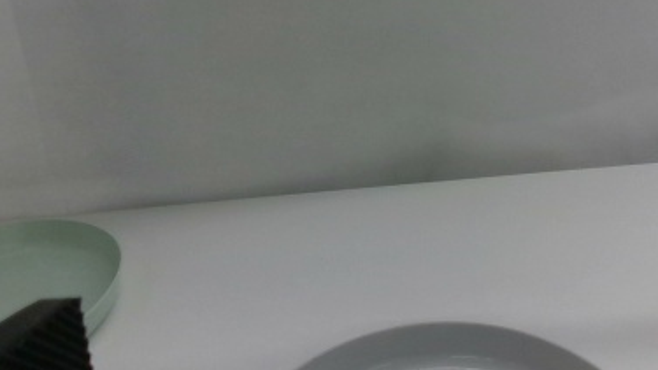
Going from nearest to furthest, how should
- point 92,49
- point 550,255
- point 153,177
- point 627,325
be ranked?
point 627,325 → point 550,255 → point 92,49 → point 153,177

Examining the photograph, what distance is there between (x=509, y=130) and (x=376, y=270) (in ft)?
0.59

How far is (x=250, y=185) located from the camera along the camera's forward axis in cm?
63.2

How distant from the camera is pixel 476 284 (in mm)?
471

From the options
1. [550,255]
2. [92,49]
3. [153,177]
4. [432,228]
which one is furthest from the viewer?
[153,177]

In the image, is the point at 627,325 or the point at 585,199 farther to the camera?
the point at 585,199

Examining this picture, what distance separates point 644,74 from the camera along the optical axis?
587 mm

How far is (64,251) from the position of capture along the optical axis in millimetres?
580

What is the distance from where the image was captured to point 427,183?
0.63 meters

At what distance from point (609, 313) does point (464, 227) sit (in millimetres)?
131

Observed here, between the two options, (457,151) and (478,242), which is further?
(457,151)

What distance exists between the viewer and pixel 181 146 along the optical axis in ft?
2.02

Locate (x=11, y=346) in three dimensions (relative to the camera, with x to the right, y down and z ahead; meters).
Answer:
(-0.039, 0.020, 0.103)

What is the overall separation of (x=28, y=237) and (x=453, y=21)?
345mm

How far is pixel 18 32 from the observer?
22.74 inches

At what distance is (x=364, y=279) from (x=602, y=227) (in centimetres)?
16.1

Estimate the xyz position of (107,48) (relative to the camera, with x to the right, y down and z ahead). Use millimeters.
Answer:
(-159, -99, 582)

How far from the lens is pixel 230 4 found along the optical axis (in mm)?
566

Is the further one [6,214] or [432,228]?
[6,214]

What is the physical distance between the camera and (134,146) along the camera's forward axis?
61.8 cm

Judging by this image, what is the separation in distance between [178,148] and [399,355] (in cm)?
28.8

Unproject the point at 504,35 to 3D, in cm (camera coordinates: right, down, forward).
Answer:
(12.9, -11.0, 57.4)

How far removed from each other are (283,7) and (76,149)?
19.6cm
